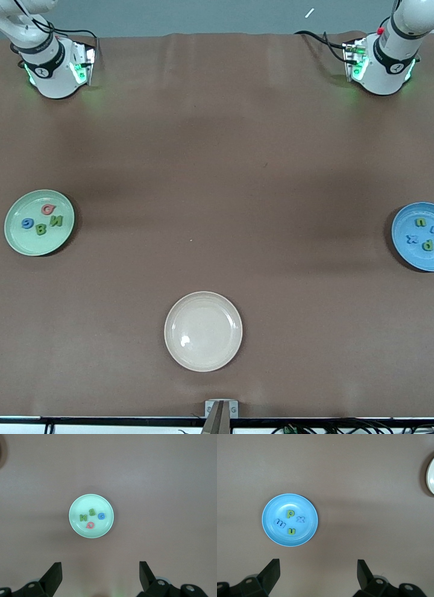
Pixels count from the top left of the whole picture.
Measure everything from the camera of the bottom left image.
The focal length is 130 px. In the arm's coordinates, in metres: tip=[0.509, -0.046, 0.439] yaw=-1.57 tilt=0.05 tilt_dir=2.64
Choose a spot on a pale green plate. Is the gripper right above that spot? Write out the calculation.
Pale green plate: pixel (102, 530)
Spot straight below the gripper: (108, 514)
Gap right in the picture ~ -0.026 m
Gap up in the picture ~ -0.074 m
Picture right, in the arm's axes = (cos(yaw), sin(yaw)) = (cos(-1.57), sin(-1.57)) = (0.001, -1.000)
Picture up, in the arm's axes = (-sin(yaw), cos(yaw)) = (1.000, 0.001)
Move = gap right * picture right + gap up * picture up = -0.026 * (0.001, -1.000) + (-0.074) * (1.000, 0.001) = (-0.074, 0.026) m
New position = tip + move = (0.509, -0.046) + (-0.074, 0.026) = (0.435, -0.020) m
Length of the move = sqrt((-0.074)**2 + 0.026**2) = 0.078 m
Lined up (within 0.02 m)? 0.078 >= 0.02, so no
